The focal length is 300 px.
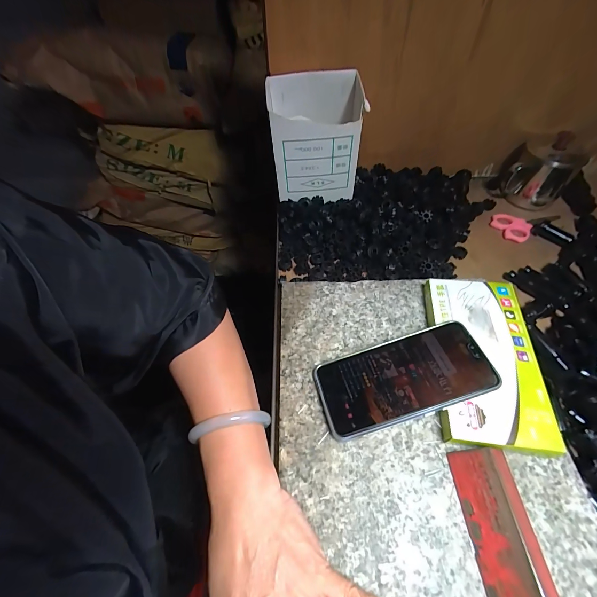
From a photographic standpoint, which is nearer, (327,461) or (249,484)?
(249,484)

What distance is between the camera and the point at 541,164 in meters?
0.46

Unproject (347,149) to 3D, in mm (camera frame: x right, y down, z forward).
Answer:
(65, -198, 402)

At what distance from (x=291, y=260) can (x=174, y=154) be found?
703 millimetres

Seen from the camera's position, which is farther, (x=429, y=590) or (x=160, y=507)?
(x=160, y=507)

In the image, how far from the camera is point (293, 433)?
28.2 centimetres

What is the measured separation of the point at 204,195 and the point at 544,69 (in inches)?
35.16

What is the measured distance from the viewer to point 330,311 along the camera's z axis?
1.175 ft

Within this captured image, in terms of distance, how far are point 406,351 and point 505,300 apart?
0.441 feet

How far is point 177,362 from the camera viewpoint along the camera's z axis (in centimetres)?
27.5

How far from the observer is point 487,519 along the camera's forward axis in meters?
0.23

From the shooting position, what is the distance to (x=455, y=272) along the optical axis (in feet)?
1.35

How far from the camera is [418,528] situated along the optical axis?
0.791 ft

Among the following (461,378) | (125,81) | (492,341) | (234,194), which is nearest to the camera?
(461,378)

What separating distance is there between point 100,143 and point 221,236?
484mm

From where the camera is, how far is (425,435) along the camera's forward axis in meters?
0.28

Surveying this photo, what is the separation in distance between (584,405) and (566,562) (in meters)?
0.14

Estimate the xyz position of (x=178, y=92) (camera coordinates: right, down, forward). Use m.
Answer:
(-0.293, -0.501, 0.739)

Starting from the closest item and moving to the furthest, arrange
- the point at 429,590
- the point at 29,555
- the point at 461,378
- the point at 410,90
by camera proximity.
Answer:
the point at 29,555 < the point at 429,590 < the point at 461,378 < the point at 410,90

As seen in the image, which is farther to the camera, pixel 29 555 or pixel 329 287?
pixel 329 287

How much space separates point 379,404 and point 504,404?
0.11 metres

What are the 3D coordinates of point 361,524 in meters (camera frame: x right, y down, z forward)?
(0.051, 0.181, 0.243)

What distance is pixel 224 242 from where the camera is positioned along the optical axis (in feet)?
4.14
